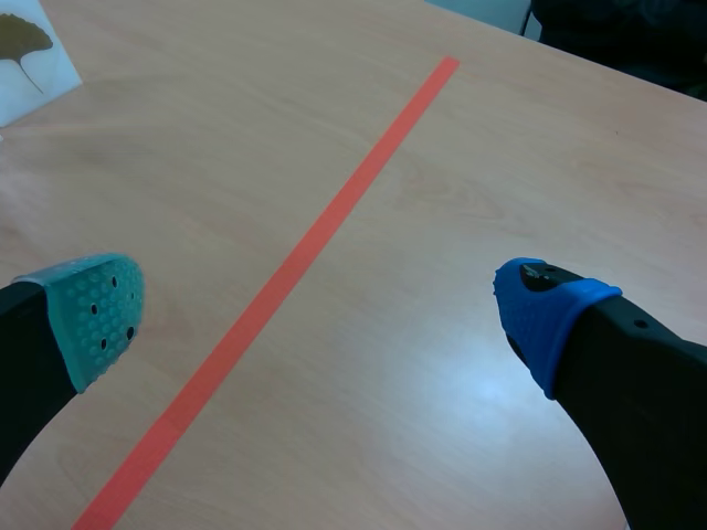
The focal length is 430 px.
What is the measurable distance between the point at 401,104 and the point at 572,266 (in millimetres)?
239

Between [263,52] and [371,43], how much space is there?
127 mm

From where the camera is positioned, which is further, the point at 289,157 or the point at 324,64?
the point at 324,64

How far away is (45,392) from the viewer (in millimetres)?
84

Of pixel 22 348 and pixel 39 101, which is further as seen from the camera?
pixel 39 101

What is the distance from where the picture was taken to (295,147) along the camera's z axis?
0.419 metres

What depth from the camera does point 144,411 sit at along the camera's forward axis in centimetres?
29.1

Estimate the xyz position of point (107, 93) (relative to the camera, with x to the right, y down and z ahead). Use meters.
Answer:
(-0.260, -0.175, 0.439)

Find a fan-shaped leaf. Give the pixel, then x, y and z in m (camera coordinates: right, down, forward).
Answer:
(29, 50), at (-0.302, -0.195, 0.389)

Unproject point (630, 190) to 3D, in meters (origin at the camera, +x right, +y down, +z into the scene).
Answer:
(0.266, -0.072, 0.422)

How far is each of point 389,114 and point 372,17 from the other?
17.6 cm

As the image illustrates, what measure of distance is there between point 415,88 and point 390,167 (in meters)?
0.121

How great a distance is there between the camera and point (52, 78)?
16.47 inches

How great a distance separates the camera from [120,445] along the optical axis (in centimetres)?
27.9

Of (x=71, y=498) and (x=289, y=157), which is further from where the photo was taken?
(x=289, y=157)

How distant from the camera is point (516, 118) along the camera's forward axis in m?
0.462

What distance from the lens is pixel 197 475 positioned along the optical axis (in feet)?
0.899

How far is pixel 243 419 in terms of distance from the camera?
293 mm
